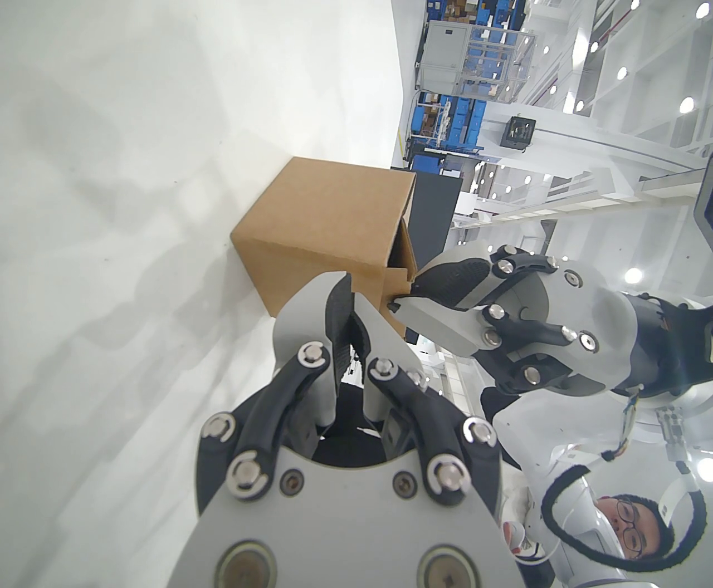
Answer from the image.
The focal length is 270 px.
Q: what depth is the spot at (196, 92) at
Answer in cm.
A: Around 10.1 cm.
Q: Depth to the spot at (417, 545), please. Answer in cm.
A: Somewhere near 4.9 cm.
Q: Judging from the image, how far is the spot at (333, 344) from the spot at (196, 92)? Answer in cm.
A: Estimated: 11.4 cm.
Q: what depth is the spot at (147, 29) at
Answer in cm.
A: I'd estimate 7.6 cm.
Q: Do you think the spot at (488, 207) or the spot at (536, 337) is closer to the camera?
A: That's the spot at (536, 337).
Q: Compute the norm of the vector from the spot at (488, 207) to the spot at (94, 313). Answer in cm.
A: I get 741.8 cm.
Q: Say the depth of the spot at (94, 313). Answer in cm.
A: Its depth is about 8.3 cm.
